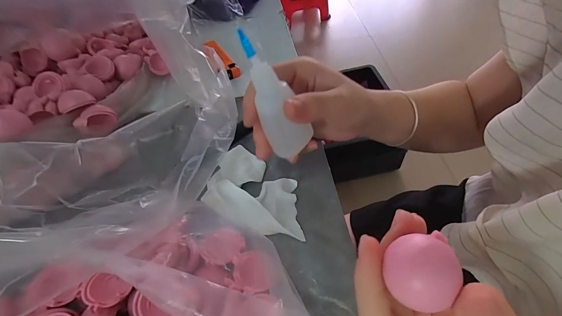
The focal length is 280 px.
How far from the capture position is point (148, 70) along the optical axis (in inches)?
13.36

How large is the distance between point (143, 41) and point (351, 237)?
0.38 meters

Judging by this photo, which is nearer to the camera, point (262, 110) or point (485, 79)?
point (262, 110)

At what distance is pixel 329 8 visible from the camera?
85.97 inches

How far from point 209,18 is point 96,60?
0.618ft

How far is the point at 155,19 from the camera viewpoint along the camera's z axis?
0.35 metres

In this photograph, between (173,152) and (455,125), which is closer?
(173,152)

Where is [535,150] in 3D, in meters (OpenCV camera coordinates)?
(0.189, -0.006, 0.202)

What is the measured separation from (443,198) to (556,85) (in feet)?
0.80

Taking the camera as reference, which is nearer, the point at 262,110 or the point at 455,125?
the point at 262,110

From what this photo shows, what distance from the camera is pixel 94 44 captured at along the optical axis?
345 millimetres

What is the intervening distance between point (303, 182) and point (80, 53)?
30.1cm

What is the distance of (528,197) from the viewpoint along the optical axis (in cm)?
22.4

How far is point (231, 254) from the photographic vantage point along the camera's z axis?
0.656 ft

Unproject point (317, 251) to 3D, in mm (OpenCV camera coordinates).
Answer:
(28, 72, 213)

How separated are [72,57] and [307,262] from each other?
34.4 cm

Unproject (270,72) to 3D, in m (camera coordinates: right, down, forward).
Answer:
(-0.007, -0.056, 0.184)

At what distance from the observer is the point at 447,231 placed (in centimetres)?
24.4

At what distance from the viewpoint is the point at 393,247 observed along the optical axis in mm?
120

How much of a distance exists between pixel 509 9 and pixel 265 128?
23.1 centimetres

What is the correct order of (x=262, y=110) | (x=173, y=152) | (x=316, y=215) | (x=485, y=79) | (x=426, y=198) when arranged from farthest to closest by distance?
(x=426, y=198) → (x=485, y=79) → (x=173, y=152) → (x=316, y=215) → (x=262, y=110)

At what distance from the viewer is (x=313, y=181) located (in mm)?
246

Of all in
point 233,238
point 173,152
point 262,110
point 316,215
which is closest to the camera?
point 262,110
